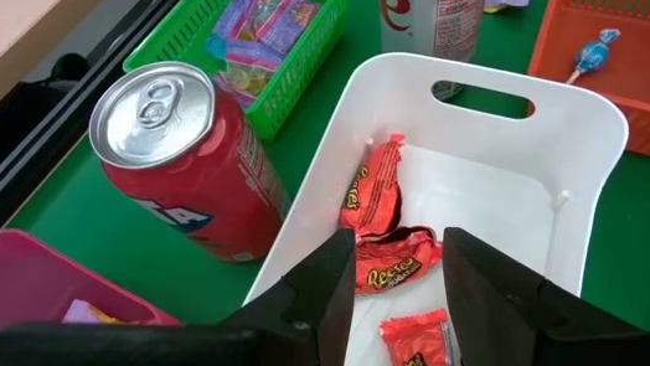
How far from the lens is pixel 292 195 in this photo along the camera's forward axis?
280mm

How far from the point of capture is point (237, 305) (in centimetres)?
25.2

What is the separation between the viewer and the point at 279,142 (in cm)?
30.3

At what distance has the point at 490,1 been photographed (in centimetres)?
32.0

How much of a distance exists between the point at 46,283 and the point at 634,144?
1.217ft

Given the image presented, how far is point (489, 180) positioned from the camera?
0.842ft

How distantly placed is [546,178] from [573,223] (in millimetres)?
48

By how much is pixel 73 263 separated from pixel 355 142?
160 mm

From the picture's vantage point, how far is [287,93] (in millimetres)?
285

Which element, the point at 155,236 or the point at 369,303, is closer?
the point at 369,303

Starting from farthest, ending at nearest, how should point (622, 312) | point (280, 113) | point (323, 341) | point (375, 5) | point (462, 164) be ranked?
point (375, 5), point (280, 113), point (462, 164), point (622, 312), point (323, 341)

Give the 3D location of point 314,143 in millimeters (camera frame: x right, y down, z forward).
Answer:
(-7, -29, 298)

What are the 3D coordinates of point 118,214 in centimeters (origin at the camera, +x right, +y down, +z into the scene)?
(-14.9, 2.2, 29.9)

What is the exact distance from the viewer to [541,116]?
0.21 meters

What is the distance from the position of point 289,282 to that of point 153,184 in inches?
4.37

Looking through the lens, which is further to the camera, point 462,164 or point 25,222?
point 25,222

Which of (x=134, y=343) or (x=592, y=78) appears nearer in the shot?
(x=134, y=343)

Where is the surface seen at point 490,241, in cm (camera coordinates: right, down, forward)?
(10.1, 3.6, 23.9)

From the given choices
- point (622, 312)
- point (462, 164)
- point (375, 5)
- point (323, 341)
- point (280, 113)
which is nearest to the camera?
point (323, 341)

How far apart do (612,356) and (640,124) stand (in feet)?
0.78

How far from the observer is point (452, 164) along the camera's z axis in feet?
0.87

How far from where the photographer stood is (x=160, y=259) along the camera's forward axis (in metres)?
0.28

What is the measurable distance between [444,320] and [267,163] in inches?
4.98
